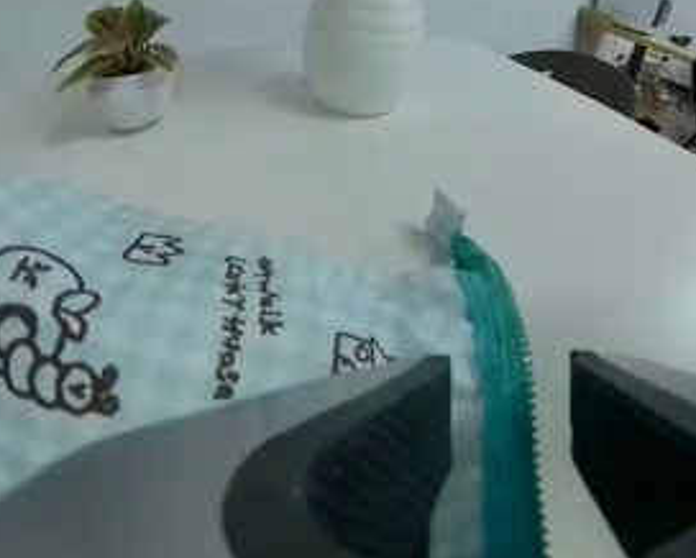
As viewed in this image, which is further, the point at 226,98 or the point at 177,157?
the point at 226,98

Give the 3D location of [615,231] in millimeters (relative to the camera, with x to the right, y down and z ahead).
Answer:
(171, -24, 211)

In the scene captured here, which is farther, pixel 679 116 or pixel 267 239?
pixel 679 116

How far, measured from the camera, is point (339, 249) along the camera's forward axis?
0.21 m

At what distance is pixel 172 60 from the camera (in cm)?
24.6

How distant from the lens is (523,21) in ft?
3.50

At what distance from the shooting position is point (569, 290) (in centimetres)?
18.2

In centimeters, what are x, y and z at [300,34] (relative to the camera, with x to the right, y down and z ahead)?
(-11.6, -42.8, 64.6)

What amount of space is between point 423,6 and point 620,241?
2.747ft

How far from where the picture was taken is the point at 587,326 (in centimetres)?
16.7

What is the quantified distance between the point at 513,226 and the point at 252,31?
58.9 cm

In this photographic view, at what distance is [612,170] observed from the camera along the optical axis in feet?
0.87

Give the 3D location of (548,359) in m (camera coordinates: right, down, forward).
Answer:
(0.084, 0.040, 0.158)

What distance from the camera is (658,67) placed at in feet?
8.12

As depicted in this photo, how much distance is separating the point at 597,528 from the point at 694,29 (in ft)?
16.06

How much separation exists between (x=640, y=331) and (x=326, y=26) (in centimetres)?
29.5

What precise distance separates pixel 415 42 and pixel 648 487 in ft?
1.05

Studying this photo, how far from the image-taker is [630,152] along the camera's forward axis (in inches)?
11.40

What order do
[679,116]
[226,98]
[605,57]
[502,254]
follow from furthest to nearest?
[679,116], [605,57], [226,98], [502,254]

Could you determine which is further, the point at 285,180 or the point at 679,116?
the point at 679,116

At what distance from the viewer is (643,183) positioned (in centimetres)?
25.2

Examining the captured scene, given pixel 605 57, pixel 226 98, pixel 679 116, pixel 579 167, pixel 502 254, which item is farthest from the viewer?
pixel 679 116

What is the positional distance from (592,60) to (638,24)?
2.551 ft
